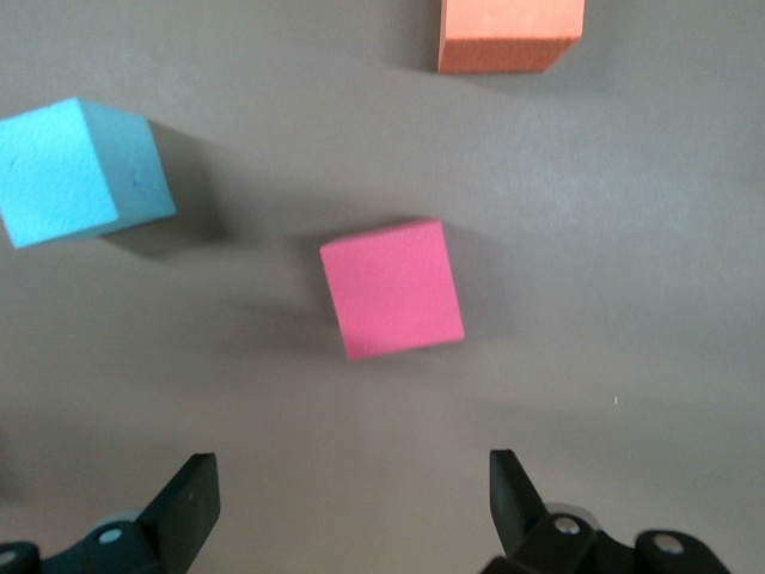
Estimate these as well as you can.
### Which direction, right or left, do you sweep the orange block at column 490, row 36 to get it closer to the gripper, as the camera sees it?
left

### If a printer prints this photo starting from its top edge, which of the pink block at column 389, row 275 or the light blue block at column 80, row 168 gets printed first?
the light blue block

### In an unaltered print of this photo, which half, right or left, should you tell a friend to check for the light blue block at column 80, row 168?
left

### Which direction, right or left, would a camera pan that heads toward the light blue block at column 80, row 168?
left

